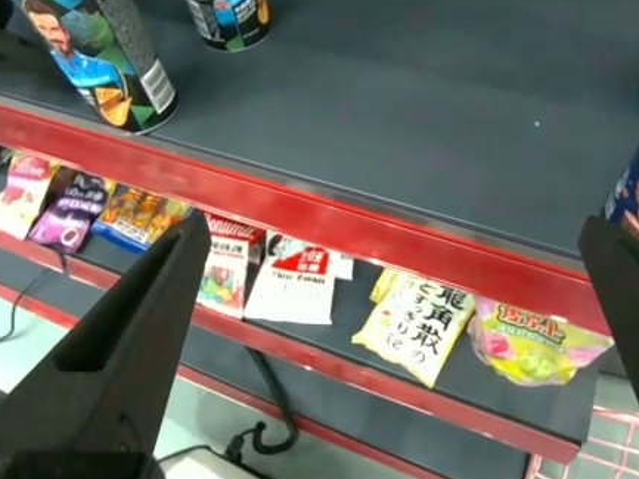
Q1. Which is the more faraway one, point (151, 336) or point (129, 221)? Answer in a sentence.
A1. It's point (129, 221).

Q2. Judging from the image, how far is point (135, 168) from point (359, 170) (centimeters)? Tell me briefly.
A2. 19.0 centimeters

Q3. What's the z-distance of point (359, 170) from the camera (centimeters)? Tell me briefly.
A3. Depth: 35.4 centimeters.

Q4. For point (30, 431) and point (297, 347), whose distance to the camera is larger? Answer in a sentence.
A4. I'd go with point (297, 347).

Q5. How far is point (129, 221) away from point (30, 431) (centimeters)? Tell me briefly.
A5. roughly 85.6 centimeters

